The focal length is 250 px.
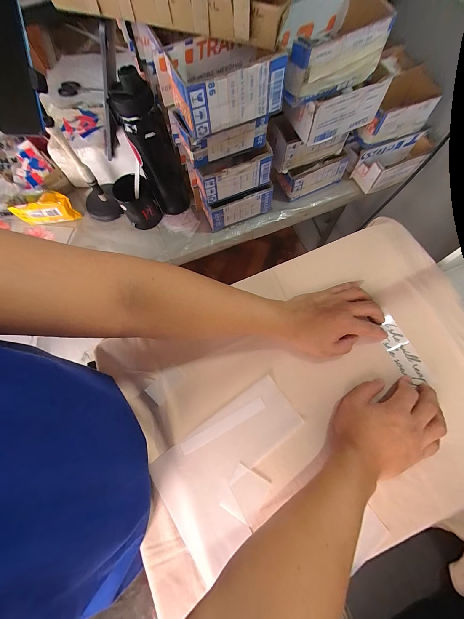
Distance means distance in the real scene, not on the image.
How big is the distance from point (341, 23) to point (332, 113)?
15.4 cm

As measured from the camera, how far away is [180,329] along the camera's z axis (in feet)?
0.929

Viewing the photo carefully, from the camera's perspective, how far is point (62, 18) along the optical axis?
101.2 centimetres

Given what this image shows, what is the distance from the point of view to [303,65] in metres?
0.372

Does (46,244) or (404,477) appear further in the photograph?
(404,477)

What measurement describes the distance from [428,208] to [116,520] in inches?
38.37

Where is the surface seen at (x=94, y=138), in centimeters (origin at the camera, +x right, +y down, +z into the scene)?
(-32.3, -40.1, 59.4)

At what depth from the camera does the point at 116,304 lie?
0.239 meters

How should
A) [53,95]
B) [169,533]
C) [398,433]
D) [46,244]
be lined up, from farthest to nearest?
[53,95], [169,533], [398,433], [46,244]

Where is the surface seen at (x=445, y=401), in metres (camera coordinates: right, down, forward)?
(0.305, 0.131, 0.361)

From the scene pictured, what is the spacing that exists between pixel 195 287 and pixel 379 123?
1.835ft

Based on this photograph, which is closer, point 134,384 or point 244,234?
point 134,384

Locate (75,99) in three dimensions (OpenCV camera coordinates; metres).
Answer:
(-0.546, -0.733, 0.882)

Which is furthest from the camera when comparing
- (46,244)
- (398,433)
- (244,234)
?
(244,234)

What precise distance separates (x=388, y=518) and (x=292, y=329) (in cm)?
26.5

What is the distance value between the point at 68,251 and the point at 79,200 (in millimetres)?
603

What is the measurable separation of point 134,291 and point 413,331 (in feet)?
1.342

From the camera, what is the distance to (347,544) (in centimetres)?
22.8

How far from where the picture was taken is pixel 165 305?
10.44 inches

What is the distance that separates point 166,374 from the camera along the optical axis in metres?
0.384

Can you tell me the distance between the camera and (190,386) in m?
0.373

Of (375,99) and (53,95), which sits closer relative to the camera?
(375,99)

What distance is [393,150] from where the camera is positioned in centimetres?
61.8
